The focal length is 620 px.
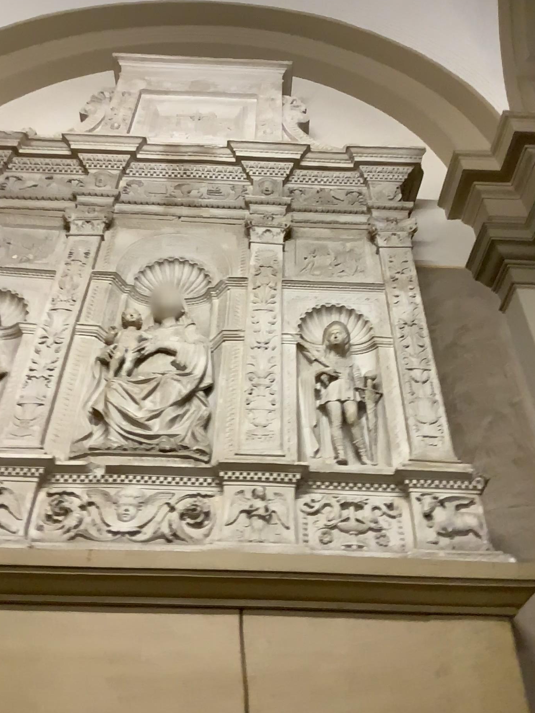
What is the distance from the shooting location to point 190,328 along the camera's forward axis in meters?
2.45

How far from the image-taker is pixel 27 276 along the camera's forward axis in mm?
2587

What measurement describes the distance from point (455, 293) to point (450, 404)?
65 cm

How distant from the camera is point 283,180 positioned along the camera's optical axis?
119 inches

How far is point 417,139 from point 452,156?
1.77 feet

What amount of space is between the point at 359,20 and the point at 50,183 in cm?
214

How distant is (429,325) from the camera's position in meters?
2.72

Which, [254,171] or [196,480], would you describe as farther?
[254,171]

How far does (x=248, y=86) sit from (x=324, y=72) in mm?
710

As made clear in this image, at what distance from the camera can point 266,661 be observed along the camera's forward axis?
1.58 metres

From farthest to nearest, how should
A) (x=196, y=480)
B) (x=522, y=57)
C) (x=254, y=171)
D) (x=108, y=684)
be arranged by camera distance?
(x=522, y=57), (x=254, y=171), (x=196, y=480), (x=108, y=684)

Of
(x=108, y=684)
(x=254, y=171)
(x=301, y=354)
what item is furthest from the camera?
(x=254, y=171)

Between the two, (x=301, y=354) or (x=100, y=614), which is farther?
(x=301, y=354)

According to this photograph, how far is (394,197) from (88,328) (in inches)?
63.2

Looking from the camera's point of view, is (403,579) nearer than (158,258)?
Yes

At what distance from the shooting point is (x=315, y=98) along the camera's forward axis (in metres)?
3.88

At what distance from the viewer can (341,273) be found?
2.67m

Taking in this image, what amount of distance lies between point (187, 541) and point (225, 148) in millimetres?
2041

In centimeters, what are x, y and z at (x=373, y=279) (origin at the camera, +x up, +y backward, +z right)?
(33, -263, 45)

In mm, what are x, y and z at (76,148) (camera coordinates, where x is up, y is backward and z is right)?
(1012, -3021, -926)

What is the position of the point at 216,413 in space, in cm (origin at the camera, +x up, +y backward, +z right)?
(-20, -214, -18)

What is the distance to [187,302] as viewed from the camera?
2.57m

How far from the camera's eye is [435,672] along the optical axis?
1587 millimetres
